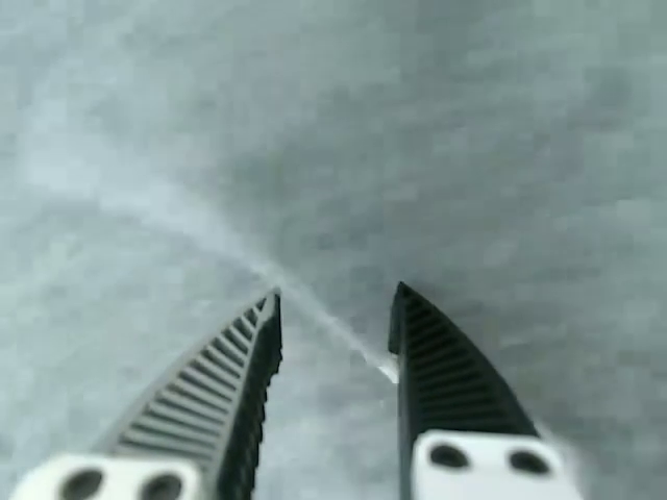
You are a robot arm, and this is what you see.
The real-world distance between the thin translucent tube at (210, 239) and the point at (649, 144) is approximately 5 in.
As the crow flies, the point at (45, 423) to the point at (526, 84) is 8 in.
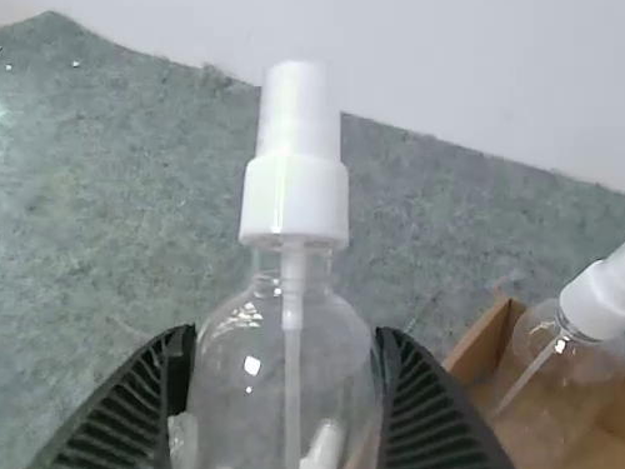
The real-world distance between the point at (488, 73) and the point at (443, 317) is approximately 7 in.
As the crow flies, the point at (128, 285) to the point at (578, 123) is 13 in.
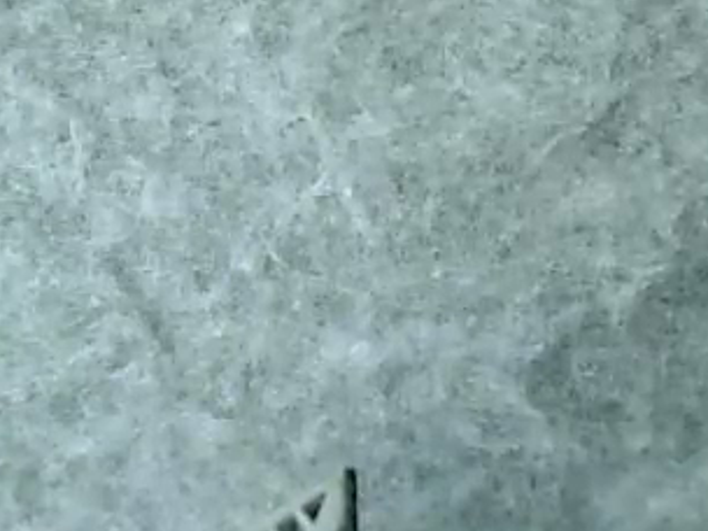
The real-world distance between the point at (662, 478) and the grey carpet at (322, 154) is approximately 3 in.
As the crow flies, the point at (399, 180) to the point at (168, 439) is 2 in.
